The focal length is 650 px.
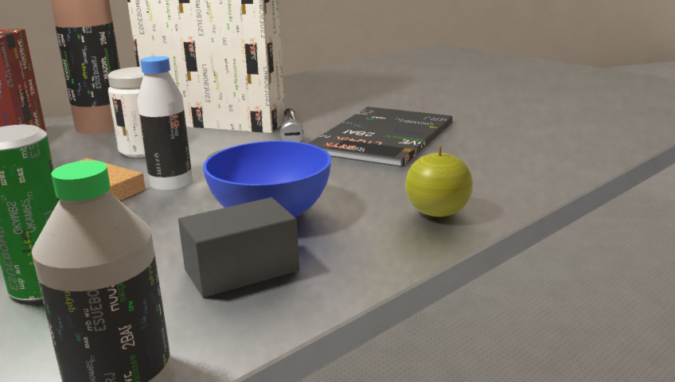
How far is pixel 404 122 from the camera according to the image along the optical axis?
2.992 feet

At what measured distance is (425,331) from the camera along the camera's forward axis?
1.579 metres

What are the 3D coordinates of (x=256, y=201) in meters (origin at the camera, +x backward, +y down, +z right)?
(-0.570, 0.009, -0.071)

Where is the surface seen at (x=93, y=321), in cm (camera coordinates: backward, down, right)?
(-37.4, 7.5, -14.0)

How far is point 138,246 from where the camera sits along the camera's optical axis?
1.246 ft

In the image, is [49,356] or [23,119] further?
[23,119]

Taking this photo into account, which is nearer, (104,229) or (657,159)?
(104,229)

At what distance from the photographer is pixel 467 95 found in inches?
42.47

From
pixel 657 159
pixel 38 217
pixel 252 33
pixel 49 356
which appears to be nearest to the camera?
pixel 49 356

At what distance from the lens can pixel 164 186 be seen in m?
0.732

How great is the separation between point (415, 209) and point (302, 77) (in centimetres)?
62.6

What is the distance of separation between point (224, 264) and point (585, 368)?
3.814ft

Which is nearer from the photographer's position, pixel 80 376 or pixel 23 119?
pixel 80 376

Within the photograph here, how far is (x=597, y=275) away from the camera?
1.797m

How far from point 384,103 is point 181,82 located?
320mm

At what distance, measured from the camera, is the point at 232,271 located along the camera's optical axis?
52.5 cm

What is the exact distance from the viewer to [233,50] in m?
0.885

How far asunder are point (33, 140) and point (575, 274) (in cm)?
161.5

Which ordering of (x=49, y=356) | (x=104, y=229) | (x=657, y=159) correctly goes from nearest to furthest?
(x=104, y=229)
(x=49, y=356)
(x=657, y=159)

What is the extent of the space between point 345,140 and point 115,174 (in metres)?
0.287

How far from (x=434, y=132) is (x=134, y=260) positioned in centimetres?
56.3

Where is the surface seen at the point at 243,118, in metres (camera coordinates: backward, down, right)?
(-0.920, -0.102, -0.133)

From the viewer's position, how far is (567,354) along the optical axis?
1482mm
